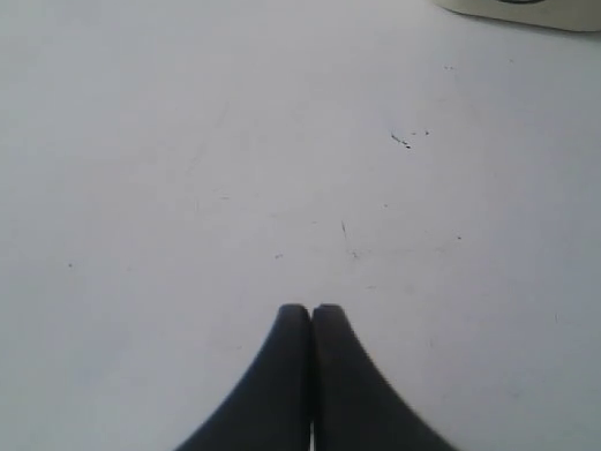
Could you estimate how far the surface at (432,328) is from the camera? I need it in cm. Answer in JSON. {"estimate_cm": 23.8}
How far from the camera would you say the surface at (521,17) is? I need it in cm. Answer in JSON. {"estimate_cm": 37.3}
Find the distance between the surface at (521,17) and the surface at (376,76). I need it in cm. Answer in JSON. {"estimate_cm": 11.2}
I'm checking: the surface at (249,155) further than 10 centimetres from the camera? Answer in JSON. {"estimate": true}
